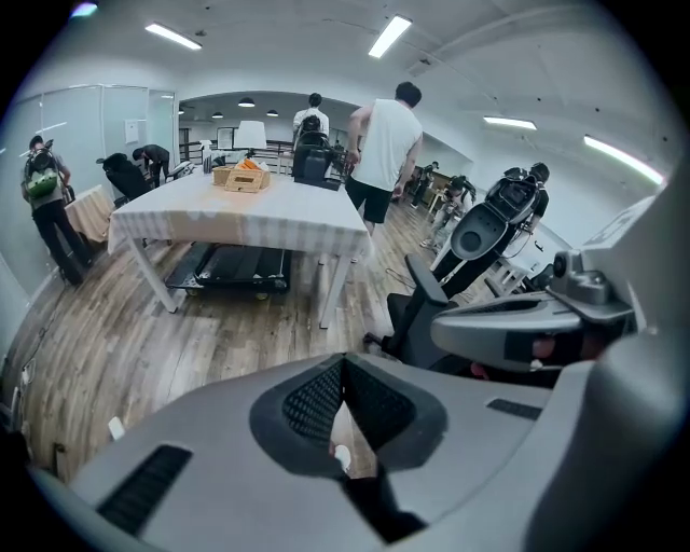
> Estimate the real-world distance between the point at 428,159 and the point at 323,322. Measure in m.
5.500 m
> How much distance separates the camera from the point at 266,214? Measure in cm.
51.6 cm
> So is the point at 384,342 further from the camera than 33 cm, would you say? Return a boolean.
true
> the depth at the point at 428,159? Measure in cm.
395.3 cm
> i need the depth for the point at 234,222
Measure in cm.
49.7 cm
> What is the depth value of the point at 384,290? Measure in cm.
155.2 cm
